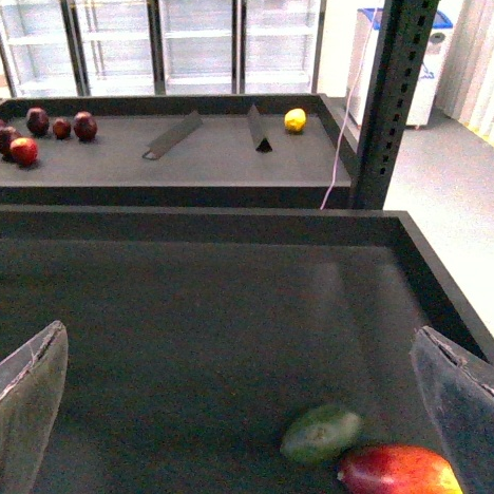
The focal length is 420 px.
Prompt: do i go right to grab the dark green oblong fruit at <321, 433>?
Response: Yes

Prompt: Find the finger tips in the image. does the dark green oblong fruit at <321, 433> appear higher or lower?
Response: Lower

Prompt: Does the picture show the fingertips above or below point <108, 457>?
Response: Above

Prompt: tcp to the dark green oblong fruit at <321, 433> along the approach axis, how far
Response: 8.6 in

